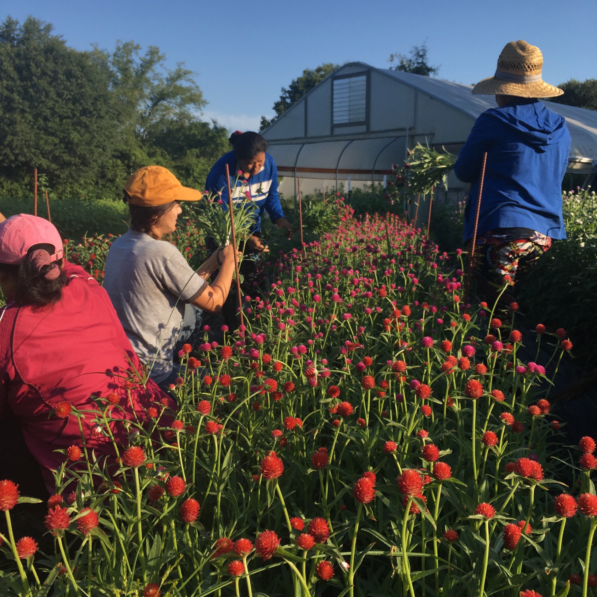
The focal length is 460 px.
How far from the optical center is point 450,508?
1391 millimetres

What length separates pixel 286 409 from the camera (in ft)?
5.47

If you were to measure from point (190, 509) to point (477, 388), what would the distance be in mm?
728

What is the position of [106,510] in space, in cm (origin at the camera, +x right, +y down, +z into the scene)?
(-47, 52, 113)

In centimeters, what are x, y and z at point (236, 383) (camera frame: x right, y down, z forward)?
(-26, 35, 190)

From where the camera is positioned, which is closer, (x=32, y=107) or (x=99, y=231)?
(x=99, y=231)

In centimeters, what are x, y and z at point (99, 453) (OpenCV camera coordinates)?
(-63, 49, 147)

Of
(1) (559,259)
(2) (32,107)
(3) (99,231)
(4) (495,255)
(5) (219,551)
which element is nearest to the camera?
(5) (219,551)

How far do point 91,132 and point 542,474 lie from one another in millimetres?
29331

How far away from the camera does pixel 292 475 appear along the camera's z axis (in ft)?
4.61

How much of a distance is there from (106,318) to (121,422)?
38 centimetres

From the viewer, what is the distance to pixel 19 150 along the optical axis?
2362 centimetres

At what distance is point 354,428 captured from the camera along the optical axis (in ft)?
4.83

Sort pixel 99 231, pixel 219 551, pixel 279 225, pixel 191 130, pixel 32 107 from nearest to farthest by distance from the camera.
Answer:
pixel 219 551 → pixel 279 225 → pixel 99 231 → pixel 32 107 → pixel 191 130

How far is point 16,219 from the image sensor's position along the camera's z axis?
156cm

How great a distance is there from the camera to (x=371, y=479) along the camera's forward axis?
2.91 feet

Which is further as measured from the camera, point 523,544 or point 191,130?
point 191,130

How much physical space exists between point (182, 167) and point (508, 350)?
114 feet

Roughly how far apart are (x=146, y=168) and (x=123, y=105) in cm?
3291

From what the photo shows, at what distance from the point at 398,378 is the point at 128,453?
945 millimetres

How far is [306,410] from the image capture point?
1.88m

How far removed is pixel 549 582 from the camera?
1.02 metres

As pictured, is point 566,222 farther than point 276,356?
Yes
